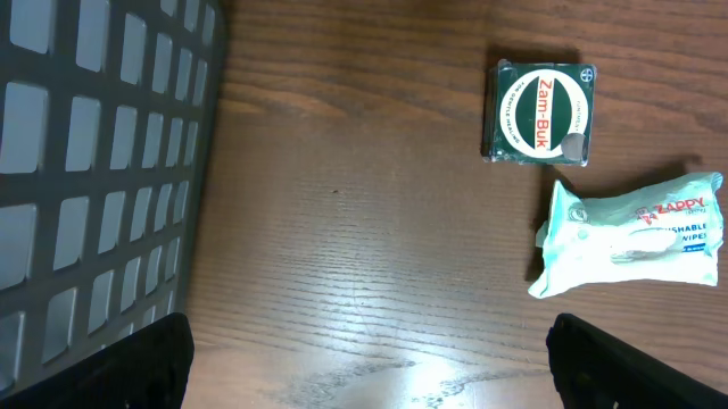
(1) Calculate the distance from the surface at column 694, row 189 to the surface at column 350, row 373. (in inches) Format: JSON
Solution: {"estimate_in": 10.4}
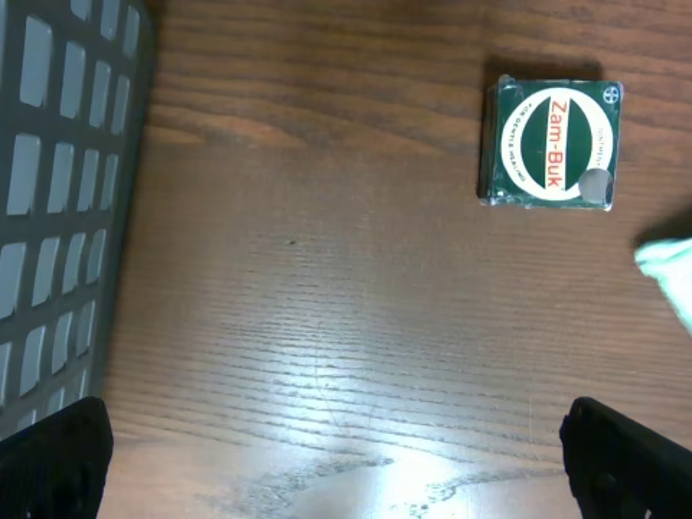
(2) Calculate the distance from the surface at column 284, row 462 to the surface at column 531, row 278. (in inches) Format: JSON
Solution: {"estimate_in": 7.1}
